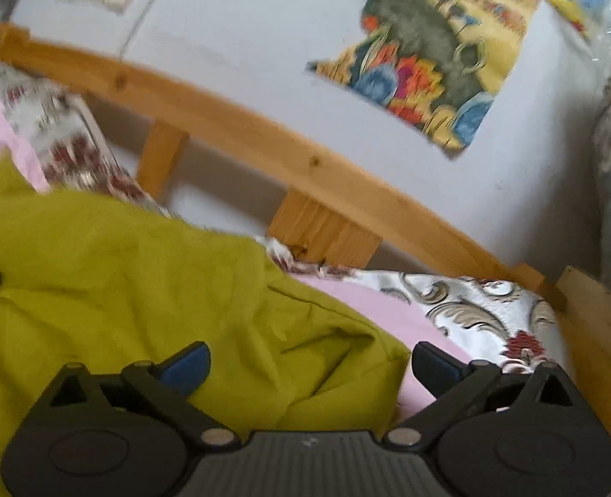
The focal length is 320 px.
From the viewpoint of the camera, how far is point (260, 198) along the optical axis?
1.224 ft

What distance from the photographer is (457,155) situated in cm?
38.2

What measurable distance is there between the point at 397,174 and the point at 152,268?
0.337 m

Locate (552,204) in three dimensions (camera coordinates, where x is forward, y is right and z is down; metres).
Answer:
(0.380, 0.380, -0.074)

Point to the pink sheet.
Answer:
(398, 326)

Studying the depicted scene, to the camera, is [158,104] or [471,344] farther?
[158,104]

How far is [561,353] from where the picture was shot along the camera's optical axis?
207 millimetres

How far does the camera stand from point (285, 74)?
0.373 meters

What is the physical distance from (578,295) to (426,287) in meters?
0.267

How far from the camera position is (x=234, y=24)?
35.5 centimetres

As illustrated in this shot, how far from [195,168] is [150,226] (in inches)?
9.30

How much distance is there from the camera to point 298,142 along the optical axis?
0.328 metres

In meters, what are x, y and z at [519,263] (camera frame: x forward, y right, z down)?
(0.410, 0.330, 0.019)

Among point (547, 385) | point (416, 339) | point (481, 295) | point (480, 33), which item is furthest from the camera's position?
point (480, 33)

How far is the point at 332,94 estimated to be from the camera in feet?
1.234

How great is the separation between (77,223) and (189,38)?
0.363m

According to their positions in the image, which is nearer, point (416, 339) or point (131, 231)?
point (131, 231)

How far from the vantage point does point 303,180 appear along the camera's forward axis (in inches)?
13.31
